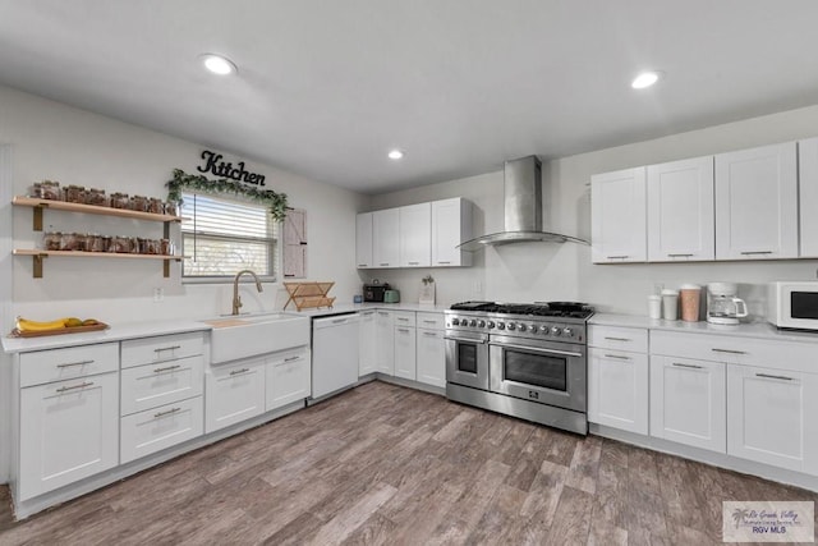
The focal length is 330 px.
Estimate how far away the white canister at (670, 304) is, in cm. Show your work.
Edges: (669, 288), (669, 321)
Actual size ~ 27.9 cm
Size in pixels = 321 - 288 = 33 px
Depth = focal length * actual size / size in pixels = 330 * 27.9 / 33 = 279.0 cm
